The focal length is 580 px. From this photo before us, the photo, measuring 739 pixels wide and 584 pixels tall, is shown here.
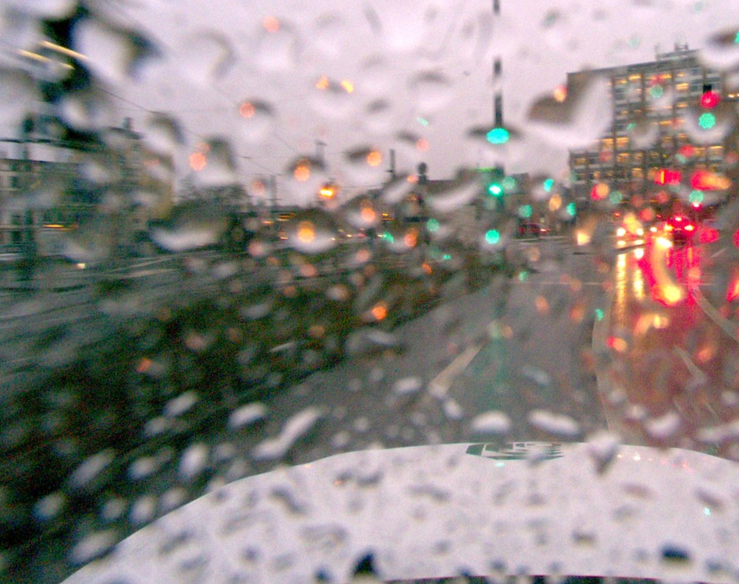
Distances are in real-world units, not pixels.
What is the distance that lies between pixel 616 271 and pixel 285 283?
20.5 meters

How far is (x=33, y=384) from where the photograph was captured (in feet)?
19.0

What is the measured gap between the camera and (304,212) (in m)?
21.3

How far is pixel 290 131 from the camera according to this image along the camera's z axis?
2407 centimetres

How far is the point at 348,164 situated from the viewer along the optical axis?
24491 mm

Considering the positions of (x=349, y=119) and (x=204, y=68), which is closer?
(x=204, y=68)

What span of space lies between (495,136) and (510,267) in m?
4.18

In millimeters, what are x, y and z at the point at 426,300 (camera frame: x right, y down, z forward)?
(1117, 144, 10823)

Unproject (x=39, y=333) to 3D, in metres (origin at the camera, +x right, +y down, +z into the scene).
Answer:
(-2.75, 0.31, 5.96)

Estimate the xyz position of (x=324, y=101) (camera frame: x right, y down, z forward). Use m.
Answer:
(-1.69, -7.61, 23.87)

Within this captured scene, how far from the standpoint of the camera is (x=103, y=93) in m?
5.18

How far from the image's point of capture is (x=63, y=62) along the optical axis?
5.25 meters

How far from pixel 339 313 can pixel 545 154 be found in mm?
21146

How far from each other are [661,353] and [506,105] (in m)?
12.8

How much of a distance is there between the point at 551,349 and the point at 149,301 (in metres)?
17.1

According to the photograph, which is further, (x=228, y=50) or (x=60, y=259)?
(x=60, y=259)

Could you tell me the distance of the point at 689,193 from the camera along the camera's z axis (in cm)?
5851

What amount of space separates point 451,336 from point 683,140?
204 ft

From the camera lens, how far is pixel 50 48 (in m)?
5.27

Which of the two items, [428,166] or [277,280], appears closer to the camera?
[277,280]

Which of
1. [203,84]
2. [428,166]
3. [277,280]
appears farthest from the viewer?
[428,166]

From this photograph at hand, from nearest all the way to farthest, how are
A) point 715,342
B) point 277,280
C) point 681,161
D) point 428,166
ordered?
point 715,342
point 277,280
point 428,166
point 681,161

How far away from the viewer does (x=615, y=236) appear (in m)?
25.9
